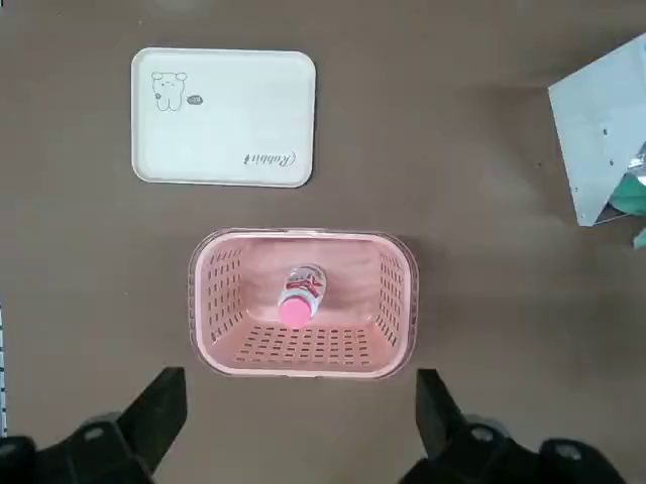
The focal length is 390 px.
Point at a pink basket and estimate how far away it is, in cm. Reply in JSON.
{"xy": [359, 335], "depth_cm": 64.2}
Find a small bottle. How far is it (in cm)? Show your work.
Pixel: (304, 289)
Edges: (283, 287), (319, 303)
Apparent size = sqrt((319 - 283)**2 + (303 - 287)**2) = 39 px
Physical size ~ 5.2 cm
Distance from the camera = focal length * physical size / apparent size = 390 * 5.2 / 39 = 52.0 cm
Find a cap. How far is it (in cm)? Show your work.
Pixel: (295, 313)
Edges: (283, 323), (306, 301)
Apparent size = sqrt((306 - 283)**2 + (323 - 301)**2) = 32 px
Physical size ~ 3.8 cm
Distance from the camera = focal length * physical size / apparent size = 390 * 3.8 / 32 = 46.3 cm
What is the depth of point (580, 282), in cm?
66.9
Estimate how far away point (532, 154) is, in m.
0.652
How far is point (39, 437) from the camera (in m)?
0.719
